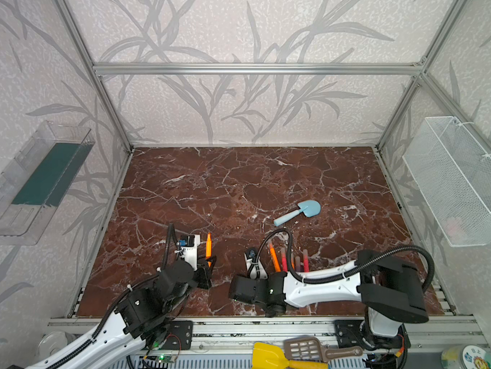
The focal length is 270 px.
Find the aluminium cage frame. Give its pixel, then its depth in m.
(266, 326), 0.779 m
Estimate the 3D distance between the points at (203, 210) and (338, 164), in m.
0.621
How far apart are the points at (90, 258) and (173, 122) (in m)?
0.623
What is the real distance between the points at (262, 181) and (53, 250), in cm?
74.9
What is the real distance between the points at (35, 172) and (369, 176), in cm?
117.6
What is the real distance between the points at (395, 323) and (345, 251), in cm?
36.3
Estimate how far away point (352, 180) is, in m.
1.115
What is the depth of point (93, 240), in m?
0.995
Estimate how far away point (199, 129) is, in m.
1.212
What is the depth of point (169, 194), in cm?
107.1
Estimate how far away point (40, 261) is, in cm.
75.2
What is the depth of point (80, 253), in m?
0.921
